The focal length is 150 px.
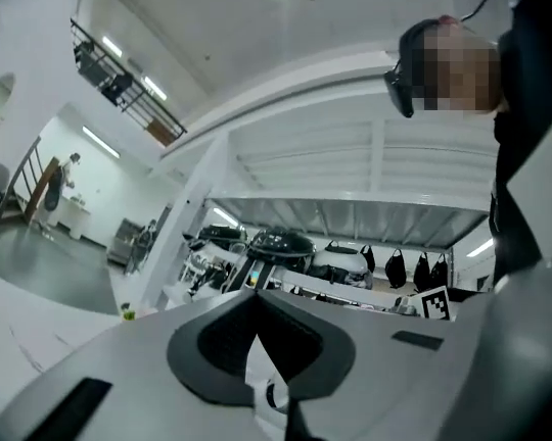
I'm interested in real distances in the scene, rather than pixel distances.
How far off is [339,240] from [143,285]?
167.3cm

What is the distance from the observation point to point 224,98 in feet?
12.703

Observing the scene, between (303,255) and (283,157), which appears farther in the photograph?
(283,157)

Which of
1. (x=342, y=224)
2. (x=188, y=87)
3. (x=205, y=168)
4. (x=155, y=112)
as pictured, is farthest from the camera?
(x=188, y=87)

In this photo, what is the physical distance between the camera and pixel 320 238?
52.13 inches

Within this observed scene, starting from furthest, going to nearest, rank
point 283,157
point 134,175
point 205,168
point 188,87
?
point 188,87, point 134,175, point 283,157, point 205,168

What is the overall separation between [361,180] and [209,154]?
1.936 metres

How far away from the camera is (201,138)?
1.930 meters

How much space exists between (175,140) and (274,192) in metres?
3.971

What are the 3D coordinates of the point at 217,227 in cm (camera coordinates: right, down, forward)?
(-49.2, 5.9, 123.0)

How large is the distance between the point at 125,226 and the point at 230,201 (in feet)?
14.452

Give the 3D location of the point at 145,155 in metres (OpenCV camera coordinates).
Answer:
(-3.070, -1.553, 2.724)

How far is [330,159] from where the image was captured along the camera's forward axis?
1.813 metres

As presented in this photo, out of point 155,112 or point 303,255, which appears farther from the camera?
point 155,112

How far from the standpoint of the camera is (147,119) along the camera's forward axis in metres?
2.636

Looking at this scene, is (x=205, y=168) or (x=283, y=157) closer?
(x=205, y=168)

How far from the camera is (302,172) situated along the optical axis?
86.30 inches

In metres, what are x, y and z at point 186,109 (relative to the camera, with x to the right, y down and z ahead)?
(-3.588, -4.622, 4.827)

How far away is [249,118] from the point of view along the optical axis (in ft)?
4.642

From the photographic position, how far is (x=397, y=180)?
1.685 m

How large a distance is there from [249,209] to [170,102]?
7089mm

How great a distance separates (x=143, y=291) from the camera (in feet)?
3.030

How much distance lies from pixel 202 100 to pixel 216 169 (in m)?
5.383
